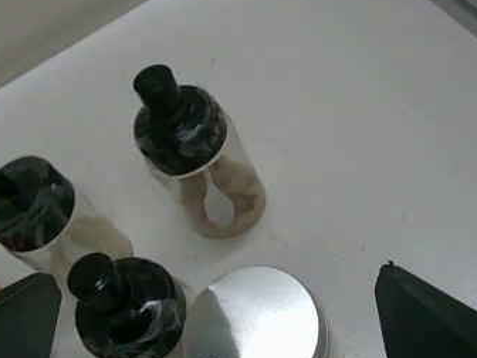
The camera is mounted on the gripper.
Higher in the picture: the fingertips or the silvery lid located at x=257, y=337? The fingertips
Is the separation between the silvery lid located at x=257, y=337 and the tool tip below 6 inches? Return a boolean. True
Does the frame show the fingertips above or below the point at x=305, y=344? Above
